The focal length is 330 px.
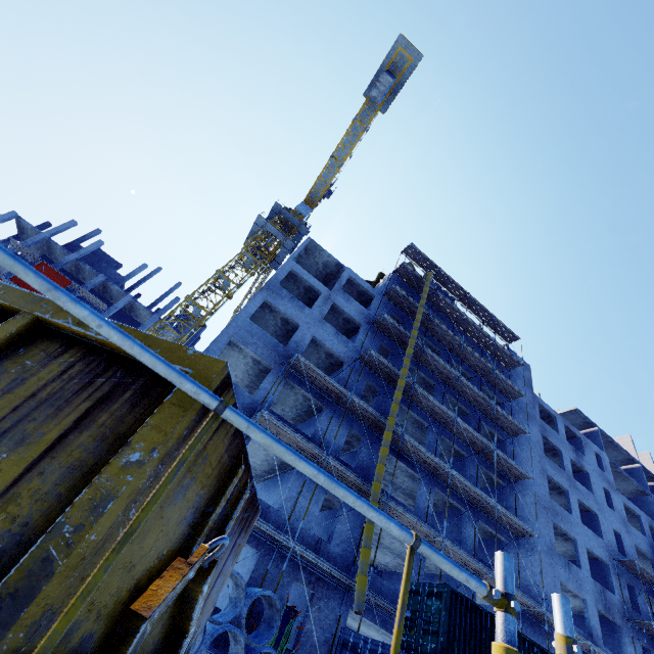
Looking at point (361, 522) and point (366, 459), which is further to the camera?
point (366, 459)

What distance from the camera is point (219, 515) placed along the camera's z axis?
182cm

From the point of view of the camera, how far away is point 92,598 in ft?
3.33

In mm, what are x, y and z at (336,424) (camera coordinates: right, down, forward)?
(582, 5848, 19594)

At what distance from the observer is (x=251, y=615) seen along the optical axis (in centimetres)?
1302

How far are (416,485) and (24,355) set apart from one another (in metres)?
25.3

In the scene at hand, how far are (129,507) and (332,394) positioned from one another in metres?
19.1

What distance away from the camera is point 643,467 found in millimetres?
40500

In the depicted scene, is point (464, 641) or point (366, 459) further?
point (366, 459)

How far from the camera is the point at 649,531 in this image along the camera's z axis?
108 feet

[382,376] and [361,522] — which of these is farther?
[382,376]

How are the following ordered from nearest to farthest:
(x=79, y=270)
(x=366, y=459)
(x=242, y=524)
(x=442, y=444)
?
(x=242, y=524) → (x=366, y=459) → (x=442, y=444) → (x=79, y=270)

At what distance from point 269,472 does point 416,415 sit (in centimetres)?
1090

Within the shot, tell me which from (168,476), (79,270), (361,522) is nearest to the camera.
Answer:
(168,476)

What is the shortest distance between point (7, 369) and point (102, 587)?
0.98 m

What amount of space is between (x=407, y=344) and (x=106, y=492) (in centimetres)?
2583

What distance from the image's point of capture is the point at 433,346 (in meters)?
29.4

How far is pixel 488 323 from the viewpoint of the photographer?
1404 inches

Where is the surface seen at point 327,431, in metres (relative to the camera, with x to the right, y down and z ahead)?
(0.03, 6.09, 19.02)

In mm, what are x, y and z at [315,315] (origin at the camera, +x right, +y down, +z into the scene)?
(-833, -833, 23188)

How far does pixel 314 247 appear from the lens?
91.5ft

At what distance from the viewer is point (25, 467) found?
1.11 m

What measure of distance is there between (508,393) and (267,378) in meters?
23.7
